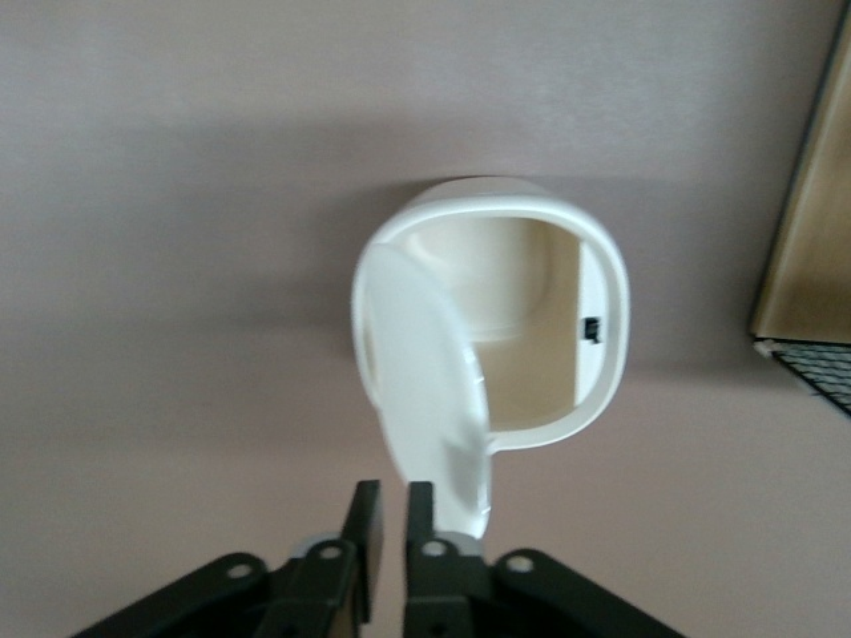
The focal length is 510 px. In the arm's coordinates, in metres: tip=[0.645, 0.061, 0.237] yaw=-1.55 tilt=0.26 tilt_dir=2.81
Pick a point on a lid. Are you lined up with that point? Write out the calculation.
Lid: at (423, 379)
Where the gripper would land: (417, 412)
Error right in the image: about 0.003 m
Error up in the image: about 0.014 m
Image right, in the arm's axes = (cos(yaw), sin(yaw)) = (cos(-1.55), sin(-1.55)) = (0.021, -1.000)
Image up, in the arm's axes = (-sin(yaw), cos(yaw)) = (1.000, 0.021)
Move = error right * image right + error up * image up = 0.003 * (0.021, -1.000) + 0.014 * (1.000, 0.021) = (0.014, -0.003) m
Goal = tip + move = (0.645, 0.061) + (0.014, -0.003) = (0.659, 0.058) m
Distance to move = sqrt(0.014^2 + (-0.003)^2) = 0.014 m
Lined up (within 0.02 m)? 0.014 < 0.02, so yes
